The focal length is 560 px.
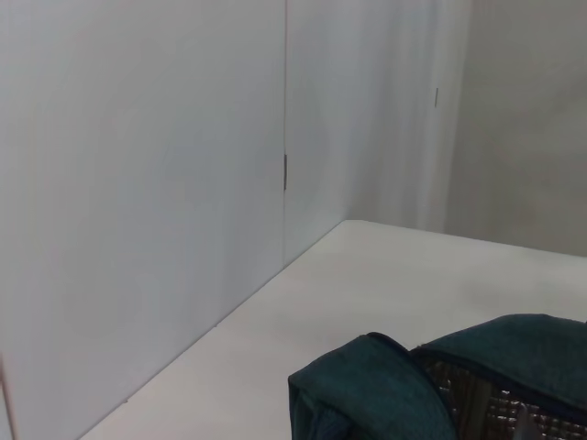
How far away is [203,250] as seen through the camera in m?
0.52

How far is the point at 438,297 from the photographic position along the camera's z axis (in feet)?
2.18

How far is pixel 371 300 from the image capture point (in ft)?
2.14

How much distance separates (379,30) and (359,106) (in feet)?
0.37

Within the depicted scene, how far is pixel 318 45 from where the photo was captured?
0.64 m

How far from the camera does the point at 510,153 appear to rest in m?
1.50

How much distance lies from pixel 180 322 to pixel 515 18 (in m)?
1.25

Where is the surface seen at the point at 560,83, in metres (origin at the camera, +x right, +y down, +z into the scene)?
(0.677, -0.345, 1.399)

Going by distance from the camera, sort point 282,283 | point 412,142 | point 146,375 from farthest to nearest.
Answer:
point 412,142, point 282,283, point 146,375

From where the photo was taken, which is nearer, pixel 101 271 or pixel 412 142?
pixel 101 271

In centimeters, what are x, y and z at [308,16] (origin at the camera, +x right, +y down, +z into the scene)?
(2.3, -22.2, 60.3)

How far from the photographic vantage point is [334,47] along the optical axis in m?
0.68

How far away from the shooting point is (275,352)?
54.3 cm

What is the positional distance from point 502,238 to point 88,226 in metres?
1.42

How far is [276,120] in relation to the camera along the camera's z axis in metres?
0.59

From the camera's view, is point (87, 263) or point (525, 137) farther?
point (525, 137)

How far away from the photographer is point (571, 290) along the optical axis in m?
0.70

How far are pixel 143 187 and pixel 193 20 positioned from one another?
135 mm

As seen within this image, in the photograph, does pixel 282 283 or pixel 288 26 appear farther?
pixel 282 283

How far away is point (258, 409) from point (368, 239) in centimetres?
40.8

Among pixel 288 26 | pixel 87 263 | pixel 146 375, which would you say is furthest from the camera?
pixel 288 26

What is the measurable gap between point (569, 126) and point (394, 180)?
0.63m

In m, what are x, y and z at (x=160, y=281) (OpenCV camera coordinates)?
(-0.106, 0.050, 0.470)
